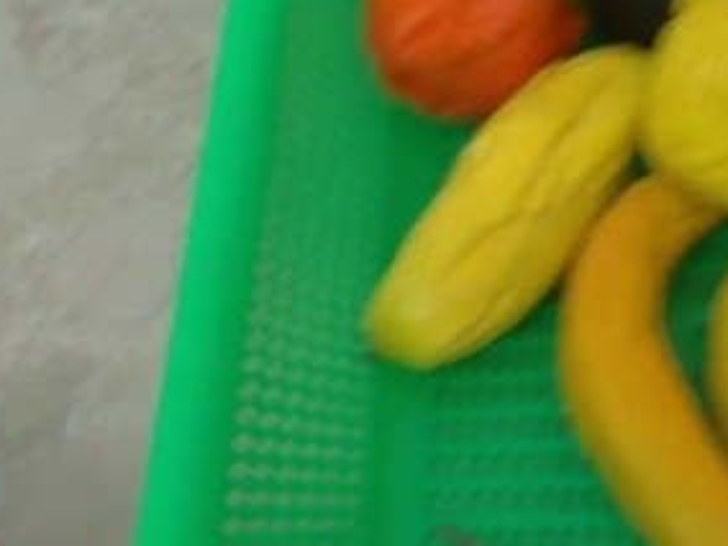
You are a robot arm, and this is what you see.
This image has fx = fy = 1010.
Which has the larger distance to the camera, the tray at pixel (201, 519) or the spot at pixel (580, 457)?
The spot at pixel (580, 457).

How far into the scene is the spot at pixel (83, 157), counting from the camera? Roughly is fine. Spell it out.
Forty-four centimetres.

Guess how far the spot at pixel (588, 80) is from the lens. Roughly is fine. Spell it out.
Thirty-three centimetres.

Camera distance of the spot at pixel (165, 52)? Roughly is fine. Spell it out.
Forty-five centimetres.

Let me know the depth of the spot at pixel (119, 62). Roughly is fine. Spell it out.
Forty-six centimetres.

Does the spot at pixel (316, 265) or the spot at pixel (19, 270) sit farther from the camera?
The spot at pixel (19, 270).

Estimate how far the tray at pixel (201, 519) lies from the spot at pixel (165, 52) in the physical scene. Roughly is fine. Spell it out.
Twenty-eight centimetres.

